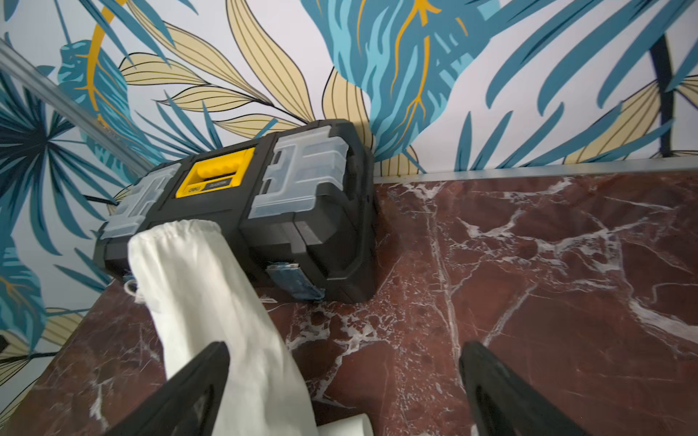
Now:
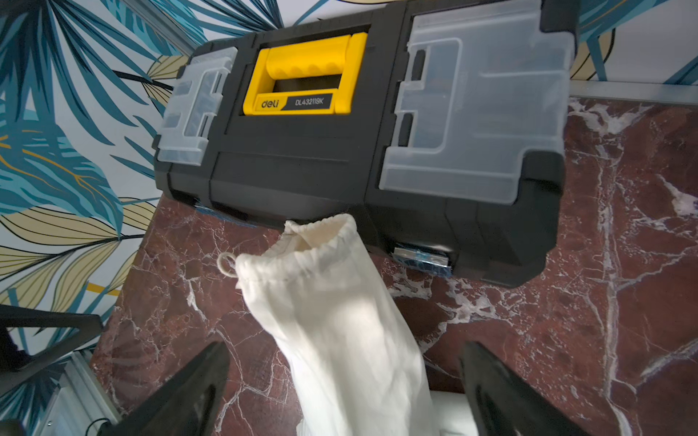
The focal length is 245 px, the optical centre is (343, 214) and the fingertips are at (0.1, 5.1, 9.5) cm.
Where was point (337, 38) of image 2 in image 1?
[240, 151]
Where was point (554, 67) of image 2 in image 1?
[333, 149]
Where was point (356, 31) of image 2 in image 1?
[250, 147]
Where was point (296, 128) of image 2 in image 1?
[207, 198]
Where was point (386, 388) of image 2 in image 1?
[241, 357]
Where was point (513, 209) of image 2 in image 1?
[311, 213]
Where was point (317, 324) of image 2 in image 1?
[176, 274]
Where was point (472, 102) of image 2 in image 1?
[297, 168]
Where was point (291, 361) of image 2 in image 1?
[158, 311]
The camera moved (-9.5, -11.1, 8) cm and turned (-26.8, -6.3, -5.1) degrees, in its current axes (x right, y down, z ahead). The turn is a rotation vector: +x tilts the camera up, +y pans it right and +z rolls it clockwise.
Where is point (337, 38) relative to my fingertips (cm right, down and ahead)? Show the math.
Match in image 1: (240, 151)
Lens distortion: small
Corrected for the turn = (240, 151) rotated by (26.8, 6.3, 5.1) degrees = (259, -5)
Disparity in x = 259 - 337 = -78 px
Pixels from centre = 259 - 343 = -84 px
Depth = (focal length * move right - pixels from centre * move ahead) / disparity = (245 * (-9.5) - (-84) * 8) / (-78) = (-2327.5 - (-672)) / (-78) = -1655.5 / (-78) = 21.2 cm
Right of the camera: about -0.5 cm
Down from the camera: about -14.1 cm
From the fingertips = (right, down, depth) - fingertips = (-0.5, -14.1, 21.2) - (0.1, 5.1, 9.5) = (-0.6, -19.2, 11.7) cm
Would closing now pinch that exact spot? no
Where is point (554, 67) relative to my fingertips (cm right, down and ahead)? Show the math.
Match in image 1: (333, 149)
Lens distortion: small
Corrected for the turn = (333, 149) rotated by (26.8, 6.3, 5.1) degrees = (375, -4)
Disparity in x = 375 - 554 = -179 px
Pixels from centre = 375 - 343 = 32 px
Depth = (focal length * move right - pixels from centre * move ahead) / disparity = (245 * (-9.5) - 32 * 8) / (-179) = (-2327.5 - 256) / (-179) = -2583.5 / (-179) = 14.4 cm
Right of the camera: about 12.4 cm
Down from the camera: about -8.0 cm
From the fingertips = (right, down, depth) - fingertips = (12.4, -8.0, 14.4) - (0.1, 5.1, 9.5) = (12.3, -13.1, 4.9) cm
Would closing now pinch that exact spot? no
